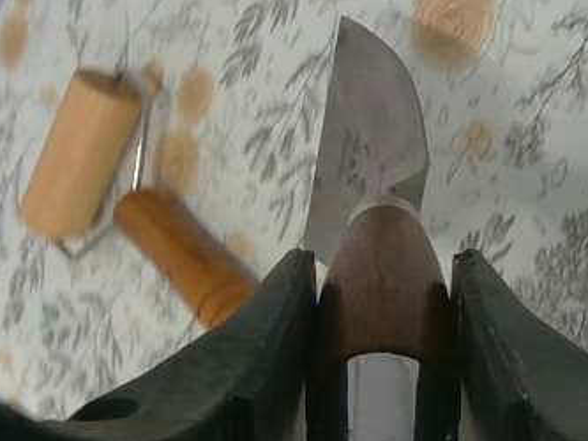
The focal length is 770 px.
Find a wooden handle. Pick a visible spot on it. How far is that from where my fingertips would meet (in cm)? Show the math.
Where the fingertips would meet: at (384, 268), depth ~ 14.9 cm
Wooden handle: at (212, 281), depth ~ 35.9 cm
Ahead = object depth - fingertip depth = 35.9 - 14.9 = 21.0 cm
Right of the fingertips ~ -8.2 cm
Down from the fingertips ~ 3.2 cm
Distance = sqrt(ahead**2 + right**2 + down**2) = sqrt(21.0**2 + (-8.2)**2 + 3.2**2) = 22.8 cm
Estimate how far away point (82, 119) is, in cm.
40.7
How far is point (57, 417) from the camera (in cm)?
46.5
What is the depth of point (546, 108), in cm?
29.4
